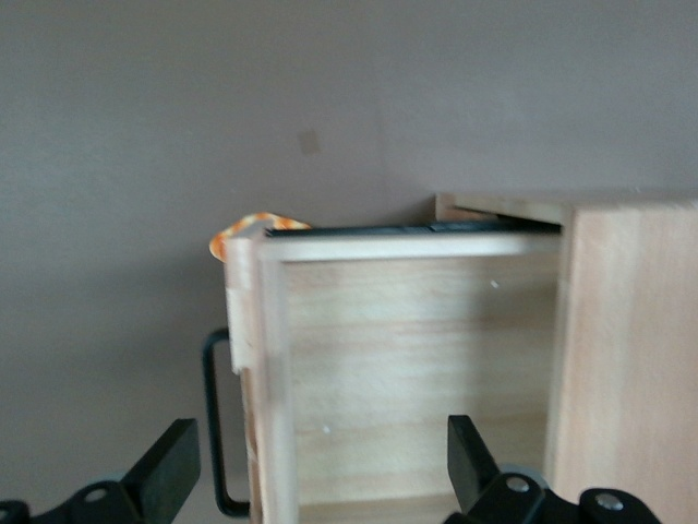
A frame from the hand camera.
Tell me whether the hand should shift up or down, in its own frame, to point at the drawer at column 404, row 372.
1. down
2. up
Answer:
1
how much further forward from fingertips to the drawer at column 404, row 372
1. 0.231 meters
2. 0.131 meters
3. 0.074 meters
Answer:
1
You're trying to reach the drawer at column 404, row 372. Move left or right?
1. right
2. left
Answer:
1
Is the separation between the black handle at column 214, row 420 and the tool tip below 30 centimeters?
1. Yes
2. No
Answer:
1
